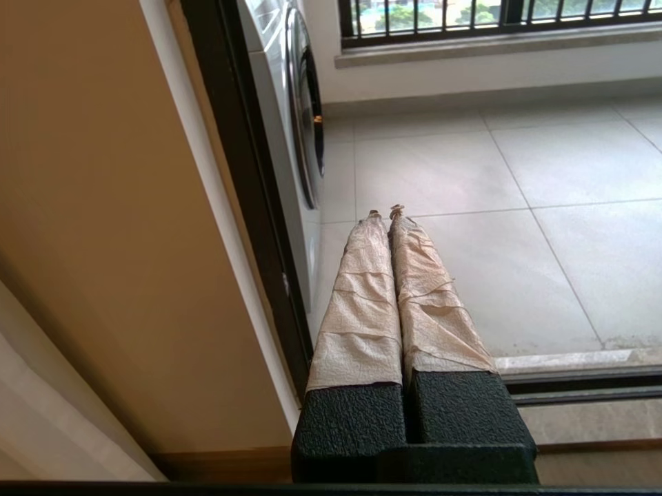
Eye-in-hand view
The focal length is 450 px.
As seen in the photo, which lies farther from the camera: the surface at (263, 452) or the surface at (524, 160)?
That would be the surface at (524, 160).

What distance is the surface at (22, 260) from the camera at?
49.5 centimeters.

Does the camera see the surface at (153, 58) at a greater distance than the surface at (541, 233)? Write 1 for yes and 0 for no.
0

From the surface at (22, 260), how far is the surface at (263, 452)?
Close to 50.0 centimeters.

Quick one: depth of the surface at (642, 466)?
The depth is 80.3 centimeters.

